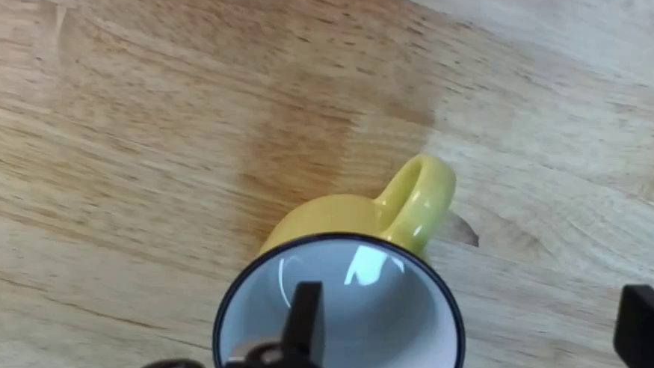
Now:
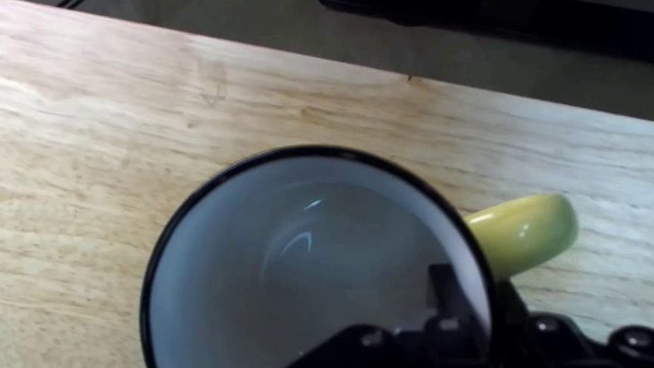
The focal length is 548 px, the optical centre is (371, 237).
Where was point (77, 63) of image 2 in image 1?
out of view
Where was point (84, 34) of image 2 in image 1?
out of view
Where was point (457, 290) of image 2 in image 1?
on the gripper
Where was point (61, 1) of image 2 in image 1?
out of view
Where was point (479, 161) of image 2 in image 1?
out of view
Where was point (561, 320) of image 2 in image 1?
on the gripper
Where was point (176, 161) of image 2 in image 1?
out of view
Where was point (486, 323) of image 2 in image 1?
on the gripper
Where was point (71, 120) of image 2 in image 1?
out of view
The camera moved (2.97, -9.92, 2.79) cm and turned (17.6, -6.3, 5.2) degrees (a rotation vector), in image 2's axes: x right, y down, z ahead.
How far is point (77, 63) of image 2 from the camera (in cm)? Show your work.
Match in image 1: out of view, so can't triangulate
Estimated depth ≈ 25.2 cm
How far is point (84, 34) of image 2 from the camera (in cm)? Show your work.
Match in image 1: out of view, so can't triangulate
Estimated depth ≈ 25.1 cm
